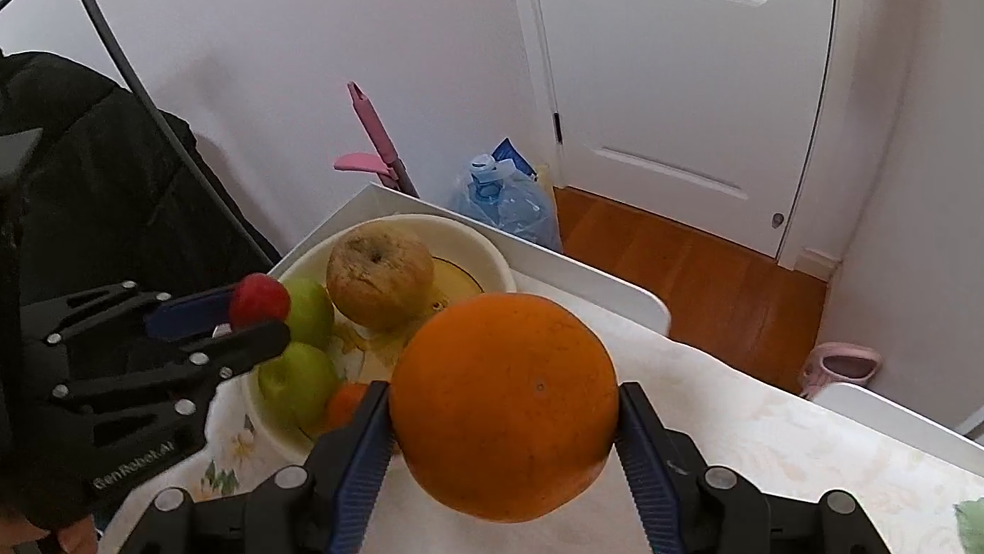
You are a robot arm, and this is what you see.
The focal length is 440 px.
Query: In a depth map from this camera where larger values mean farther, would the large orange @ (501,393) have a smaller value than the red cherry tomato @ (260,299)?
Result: yes
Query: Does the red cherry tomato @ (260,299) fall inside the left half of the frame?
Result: yes
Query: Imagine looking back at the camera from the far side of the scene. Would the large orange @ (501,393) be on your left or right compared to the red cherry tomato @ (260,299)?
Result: left
